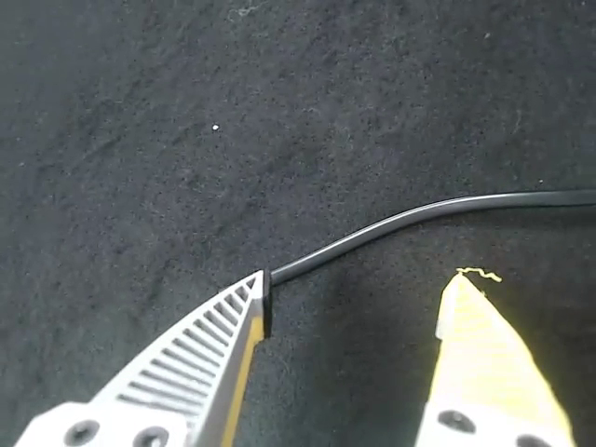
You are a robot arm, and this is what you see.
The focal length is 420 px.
**Estimate the real-world distance between the point at <573, 255> and the point at <468, 247>. Answer in a sentence.**
In the real scene, the point at <573, 255> and the point at <468, 247> are separated by 3 centimetres, point to point.

**need distance the point at <271, 269> to the point at <554, 360>
Answer in a sentence.**
The point at <271, 269> and the point at <554, 360> are 9 centimetres apart.

**how far the point at <555, 15> from the point at <217, 371>
Answer in a sentence.**
Measured in 3D, the distance from the point at <555, 15> to the point at <217, 371> is 16 centimetres.

**Which has more distance from the camera: the point at <217, 371> or the point at <555, 15>? Answer in a sentence.**
From the camera's viewpoint, the farther of the point at <555, 15> and the point at <217, 371> is the point at <555, 15>.

**From the camera's point of view, which is nearer: the point at <554, 360> or the point at <172, 298>? Answer in a sentence.**
The point at <554, 360> and the point at <172, 298> differ in depth, and the closer of them is the point at <554, 360>.

